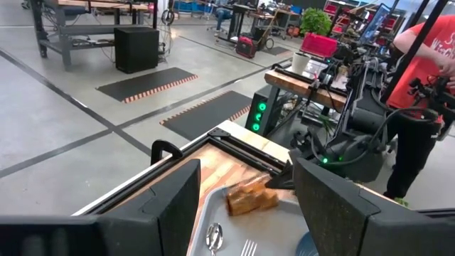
- the spoon located at (x=214, y=237) side-to-side offset relative to the gripper: left 4.2 cm
- vertical aim offset for the spoon located at (x=214, y=237), gripper frame: down 32.4 cm
- approach-axis distance from the gripper tips to the spoon located at (x=214, y=237): 28.2 cm
